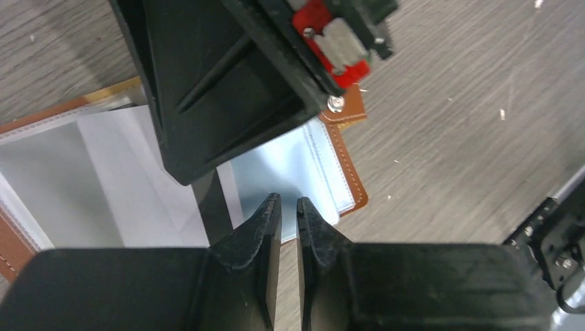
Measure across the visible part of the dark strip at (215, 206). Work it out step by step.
Physical size ≈ 1.2 cm
Edges: (200, 211), (225, 203)
Apparent size = √((225 − 200)² + (211 − 203)²) = 26 px
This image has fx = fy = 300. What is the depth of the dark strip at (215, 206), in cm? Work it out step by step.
Depth = focal length × physical size ÷ apparent size = 300 × 1.2 ÷ 26 = 13.8 cm
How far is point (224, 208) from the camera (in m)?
0.142
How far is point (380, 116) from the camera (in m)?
0.178
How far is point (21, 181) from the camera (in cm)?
11.7
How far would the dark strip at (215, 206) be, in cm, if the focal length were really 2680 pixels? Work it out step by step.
Depth = focal length × physical size ÷ apparent size = 2680 × 1.2 ÷ 26 = 123.7 cm
